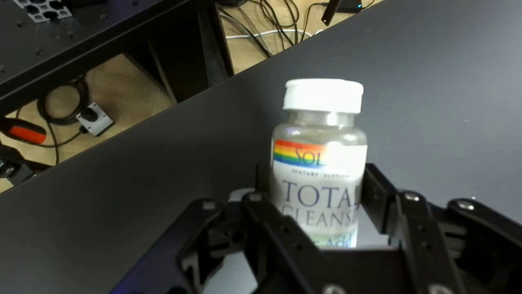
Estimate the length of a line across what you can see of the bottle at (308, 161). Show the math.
Actual span ≈ 4.7 cm
Edges: (270, 160), (365, 164)
Span in the image = √((365 − 270)² + (164 − 160)²) = 95 px
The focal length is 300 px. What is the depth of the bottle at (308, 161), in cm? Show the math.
Distance from the camera = focal length × actual span ÷ span in the image = 300 × 4.7 ÷ 95 = 14.8 cm
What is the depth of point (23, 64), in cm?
24.7
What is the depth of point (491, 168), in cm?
28.7
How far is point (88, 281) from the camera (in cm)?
22.8
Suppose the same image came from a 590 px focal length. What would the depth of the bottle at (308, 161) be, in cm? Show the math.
Distance from the camera = focal length × actual span ÷ span in the image = 590 × 4.7 ÷ 95 = 29.2 cm
